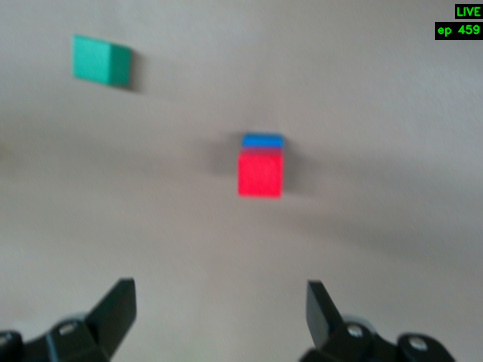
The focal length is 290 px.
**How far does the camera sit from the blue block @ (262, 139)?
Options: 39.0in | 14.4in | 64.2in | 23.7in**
14.4in

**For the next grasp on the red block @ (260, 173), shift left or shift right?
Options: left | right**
right

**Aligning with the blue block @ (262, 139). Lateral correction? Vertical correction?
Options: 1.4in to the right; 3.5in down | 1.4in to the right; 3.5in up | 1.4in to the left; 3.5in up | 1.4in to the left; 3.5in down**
1.4in to the right; 3.5in up

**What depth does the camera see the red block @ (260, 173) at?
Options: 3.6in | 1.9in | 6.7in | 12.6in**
12.6in

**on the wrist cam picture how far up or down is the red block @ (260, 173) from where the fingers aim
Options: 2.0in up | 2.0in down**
2.0in up

